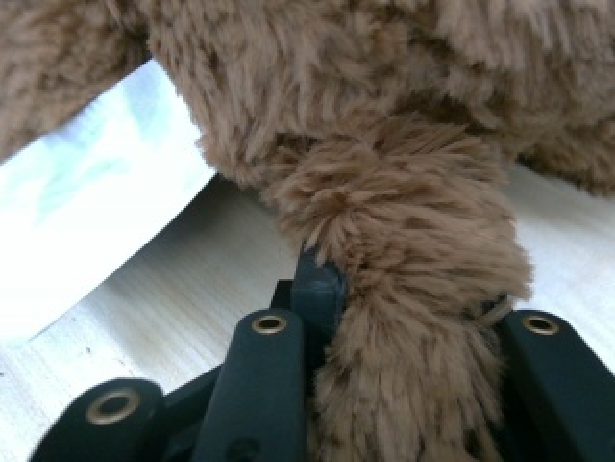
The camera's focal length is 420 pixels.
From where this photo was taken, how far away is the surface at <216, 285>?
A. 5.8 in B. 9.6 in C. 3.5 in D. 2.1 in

A

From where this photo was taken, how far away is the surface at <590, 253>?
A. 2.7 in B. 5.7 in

B

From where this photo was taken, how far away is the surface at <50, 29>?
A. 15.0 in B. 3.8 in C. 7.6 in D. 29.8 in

B

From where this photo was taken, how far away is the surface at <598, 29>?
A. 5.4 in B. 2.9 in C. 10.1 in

B

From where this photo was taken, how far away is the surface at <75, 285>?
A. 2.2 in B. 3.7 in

B

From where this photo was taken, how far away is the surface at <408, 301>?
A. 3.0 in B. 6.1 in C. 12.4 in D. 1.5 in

A

